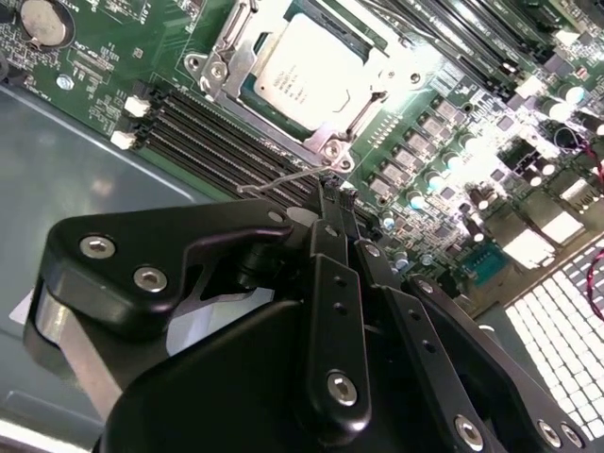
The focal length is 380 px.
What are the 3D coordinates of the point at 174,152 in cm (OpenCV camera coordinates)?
(-7.0, -3.9, 20.7)

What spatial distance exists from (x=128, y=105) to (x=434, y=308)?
0.531ft

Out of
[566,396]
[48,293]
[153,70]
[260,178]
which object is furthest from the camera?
[260,178]

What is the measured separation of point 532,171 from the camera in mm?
197

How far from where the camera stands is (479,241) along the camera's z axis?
0.756 feet

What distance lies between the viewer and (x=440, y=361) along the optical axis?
3.18 inches

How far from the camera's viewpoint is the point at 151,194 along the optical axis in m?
0.199

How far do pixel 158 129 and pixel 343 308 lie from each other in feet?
0.518

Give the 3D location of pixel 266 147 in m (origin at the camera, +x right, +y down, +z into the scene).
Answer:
(-0.019, -0.041, 0.204)

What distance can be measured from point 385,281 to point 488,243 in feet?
0.486

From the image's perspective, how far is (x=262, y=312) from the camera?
0.280ft

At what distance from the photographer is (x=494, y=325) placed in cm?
21.1

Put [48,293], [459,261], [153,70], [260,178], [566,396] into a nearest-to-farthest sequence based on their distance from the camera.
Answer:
[48,293], [566,396], [153,70], [260,178], [459,261]

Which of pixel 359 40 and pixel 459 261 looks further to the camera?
pixel 459 261

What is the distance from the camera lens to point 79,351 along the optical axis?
0.069m

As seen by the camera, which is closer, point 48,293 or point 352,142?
point 48,293

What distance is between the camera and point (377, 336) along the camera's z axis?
3.64 inches

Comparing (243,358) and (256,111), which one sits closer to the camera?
(243,358)

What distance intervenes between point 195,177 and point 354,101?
0.323 ft

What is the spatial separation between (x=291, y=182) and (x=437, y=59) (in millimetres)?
97

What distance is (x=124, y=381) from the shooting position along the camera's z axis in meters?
0.063

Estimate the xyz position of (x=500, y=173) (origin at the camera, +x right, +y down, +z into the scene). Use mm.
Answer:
(111, -28, 206)

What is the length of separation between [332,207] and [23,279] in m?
0.112
